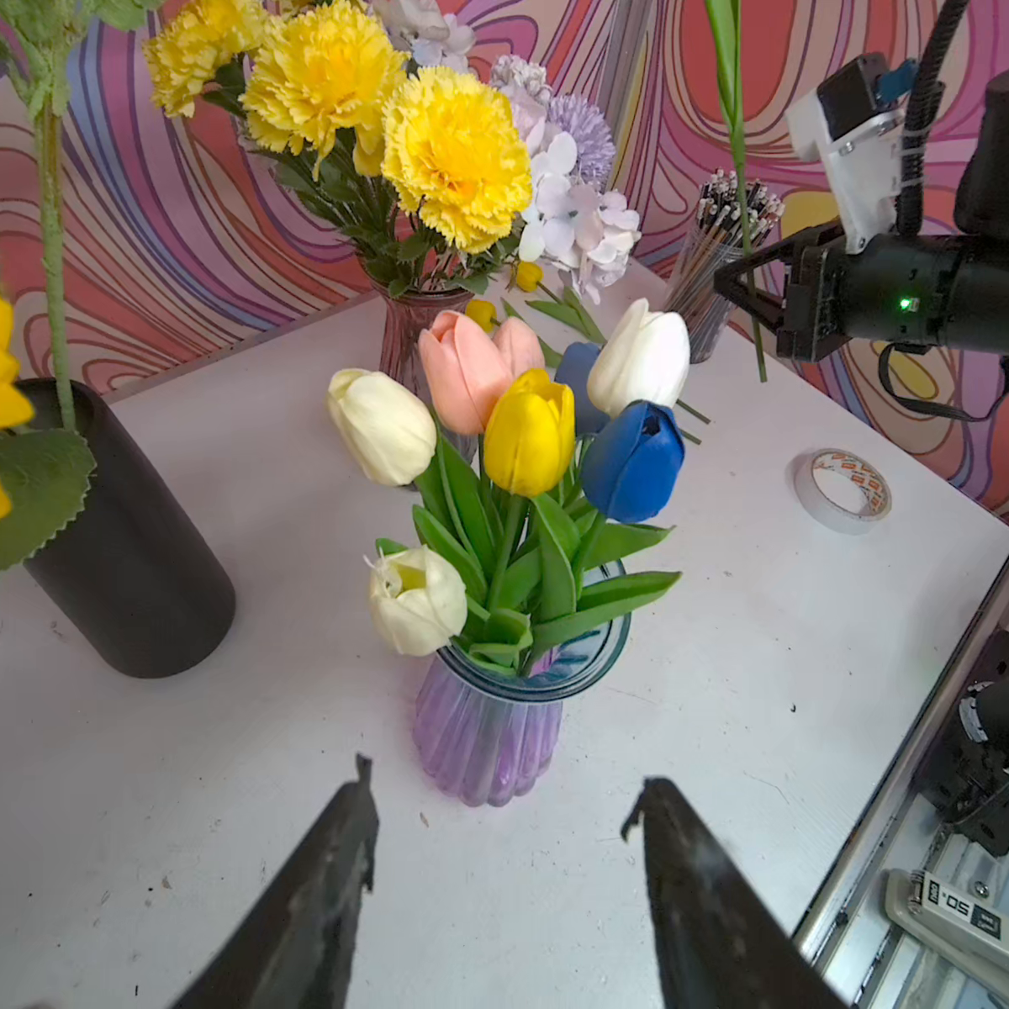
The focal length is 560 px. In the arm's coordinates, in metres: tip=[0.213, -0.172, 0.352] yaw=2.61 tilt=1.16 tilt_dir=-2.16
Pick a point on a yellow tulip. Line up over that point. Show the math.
Yellow tulip: pixel (530, 422)
Going straight down, the gripper lands at: (431, 940)
Error right in the picture: about 0.013 m
Error up in the picture: about 0.118 m
Picture right, in the arm's axes = (cos(yaw), sin(yaw)) = (cos(2.61), sin(2.61)) = (-0.862, 0.507)
Picture up, in the arm's axes = (-sin(yaw), cos(yaw)) = (-0.507, -0.862)
Move = error right * picture right + error up * picture up = 0.013 * (-0.862, 0.507) + 0.118 * (-0.507, -0.862) = (-0.071, -0.095) m
Target = tip + move = (0.213, -0.172) + (-0.071, -0.095) = (0.142, -0.267) m
Distance to move = sqrt((-0.071)^2 + (-0.095)^2) = 0.119 m
Lined up before the move (within 0.02 m)? 0.119 >= 0.02, so no
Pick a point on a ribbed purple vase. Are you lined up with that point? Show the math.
Ribbed purple vase: pixel (486, 726)
Going straight down, the gripper lands at: (431, 940)
Error right in the picture: about 0.019 m
Error up in the picture: about 0.086 m
Picture right, in the arm's axes = (cos(yaw), sin(yaw)) = (cos(2.61), sin(2.61)) = (-0.862, 0.507)
Picture up, in the arm's axes = (-sin(yaw), cos(yaw)) = (-0.507, -0.862)
Move = error right * picture right + error up * picture up = 0.019 * (-0.862, 0.507) + 0.086 * (-0.507, -0.862) = (-0.060, -0.064) m
Target = tip + move = (0.213, -0.172) + (-0.060, -0.064) = (0.153, -0.236) m
Distance to move = sqrt((-0.060)^2 + (-0.064)^2) = 0.088 m
Lined up (within 0.02 m)? 0.088 >= 0.02, so no
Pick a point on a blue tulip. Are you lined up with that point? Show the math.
Blue tulip: pixel (637, 453)
Going straight down, the gripper lands at: (431, 940)
Error right in the picture: about 0.047 m
Error up in the picture: about 0.104 m
Picture right, in the arm's axes = (cos(yaw), sin(yaw)) = (cos(2.61), sin(2.61)) = (-0.862, 0.507)
Picture up, in the arm's axes = (-sin(yaw), cos(yaw)) = (-0.507, -0.862)
Move = error right * picture right + error up * picture up = 0.047 * (-0.862, 0.507) + 0.104 * (-0.507, -0.862) = (-0.093, -0.066) m
Target = tip + move = (0.213, -0.172) + (-0.093, -0.066) = (0.120, -0.238) m
Distance to move = sqrt((-0.093)^2 + (-0.066)^2) = 0.114 m
Lined up (within 0.02 m)? 0.114 >= 0.02, so no
